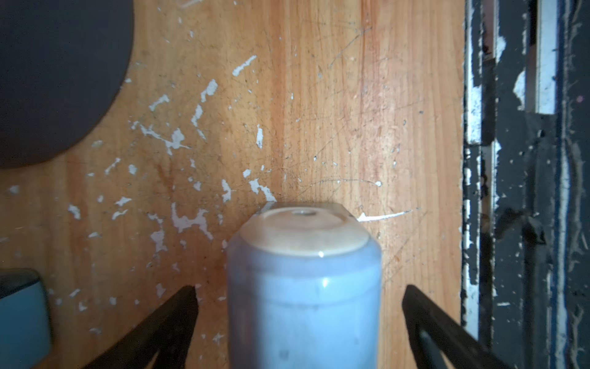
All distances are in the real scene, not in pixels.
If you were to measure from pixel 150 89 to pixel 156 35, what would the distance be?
34mm

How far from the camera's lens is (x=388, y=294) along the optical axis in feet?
0.470

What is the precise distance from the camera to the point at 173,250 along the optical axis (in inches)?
5.65

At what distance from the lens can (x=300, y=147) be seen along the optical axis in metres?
0.140

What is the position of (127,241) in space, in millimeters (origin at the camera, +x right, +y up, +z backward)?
(-119, -41, -144)

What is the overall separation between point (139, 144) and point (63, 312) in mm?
123

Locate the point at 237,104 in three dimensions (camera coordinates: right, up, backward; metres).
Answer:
(-0.042, 0.047, -0.140)

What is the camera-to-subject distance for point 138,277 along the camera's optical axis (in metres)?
0.144

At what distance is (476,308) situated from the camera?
0.146 m

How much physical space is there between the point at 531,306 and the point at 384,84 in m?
0.178

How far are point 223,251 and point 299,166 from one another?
0.076 m

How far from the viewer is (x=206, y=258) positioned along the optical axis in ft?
0.471

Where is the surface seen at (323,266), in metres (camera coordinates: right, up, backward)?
(0.007, -0.022, -0.056)

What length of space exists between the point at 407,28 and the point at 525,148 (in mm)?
113

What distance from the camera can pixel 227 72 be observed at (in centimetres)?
13.9

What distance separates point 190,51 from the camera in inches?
5.46

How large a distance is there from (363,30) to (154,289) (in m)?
0.219

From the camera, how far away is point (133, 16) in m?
0.136
